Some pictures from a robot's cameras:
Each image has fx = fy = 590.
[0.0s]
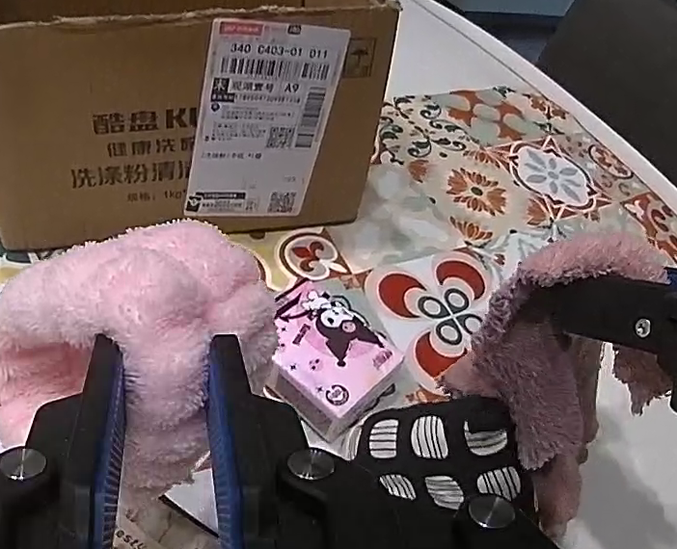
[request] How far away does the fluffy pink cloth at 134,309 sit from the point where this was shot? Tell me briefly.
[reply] 10.4 cm.
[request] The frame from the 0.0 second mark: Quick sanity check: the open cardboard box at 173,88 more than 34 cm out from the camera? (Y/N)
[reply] N
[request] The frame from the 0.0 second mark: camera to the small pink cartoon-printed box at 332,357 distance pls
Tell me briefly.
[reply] 28.1 cm, roughly.
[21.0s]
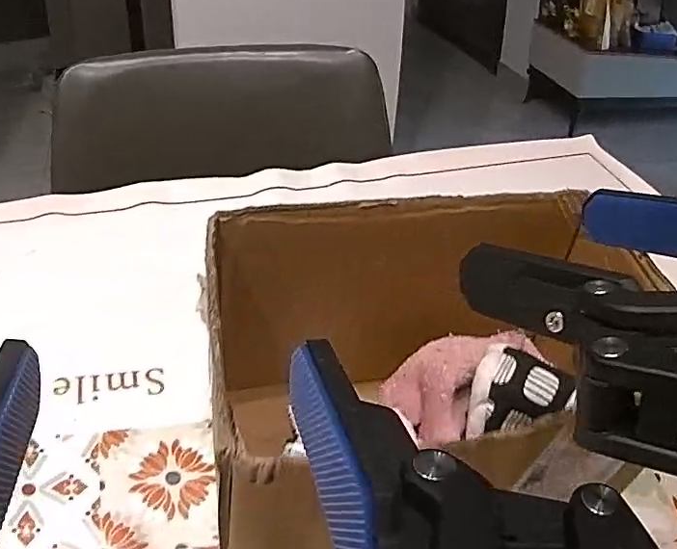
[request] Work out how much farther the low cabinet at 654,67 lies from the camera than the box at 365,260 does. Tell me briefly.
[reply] Looks like 191.1 cm.
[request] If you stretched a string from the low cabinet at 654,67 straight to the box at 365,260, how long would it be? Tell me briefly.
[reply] Straight line: 252.2 cm.
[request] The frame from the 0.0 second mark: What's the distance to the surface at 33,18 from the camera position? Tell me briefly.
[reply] The depth is 33.9 cm.
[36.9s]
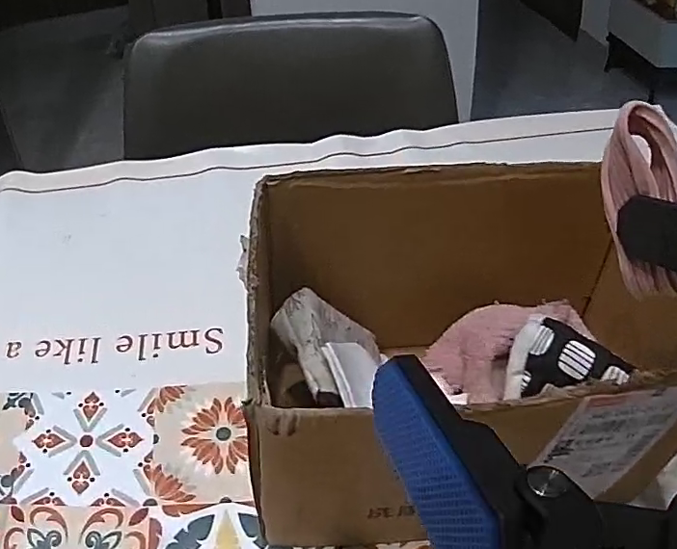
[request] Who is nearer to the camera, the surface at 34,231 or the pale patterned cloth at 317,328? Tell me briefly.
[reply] Going with the pale patterned cloth at 317,328.
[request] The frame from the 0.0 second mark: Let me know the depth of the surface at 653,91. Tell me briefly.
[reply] It's roughly 57.5 cm from the lens.
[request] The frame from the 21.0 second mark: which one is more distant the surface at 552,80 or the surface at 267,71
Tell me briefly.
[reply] The surface at 552,80, it's more distant.
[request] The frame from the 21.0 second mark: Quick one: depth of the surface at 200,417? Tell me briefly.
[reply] Maybe 37.1 cm.
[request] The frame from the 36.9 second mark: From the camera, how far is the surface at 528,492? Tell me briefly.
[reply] Around 8.5 cm.
